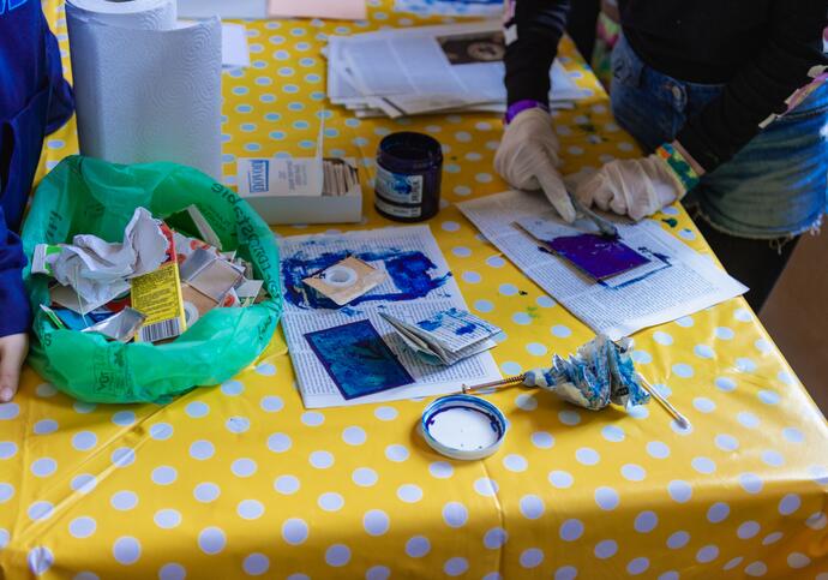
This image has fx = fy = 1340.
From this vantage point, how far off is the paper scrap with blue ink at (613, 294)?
Around 1.24 m
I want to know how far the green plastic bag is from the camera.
Around 1.20 m
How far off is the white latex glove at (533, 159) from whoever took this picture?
Around 1.37 m
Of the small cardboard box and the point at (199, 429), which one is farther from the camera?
The small cardboard box
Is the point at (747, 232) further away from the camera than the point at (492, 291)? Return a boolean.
True
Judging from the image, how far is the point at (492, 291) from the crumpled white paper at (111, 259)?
Around 0.34 m
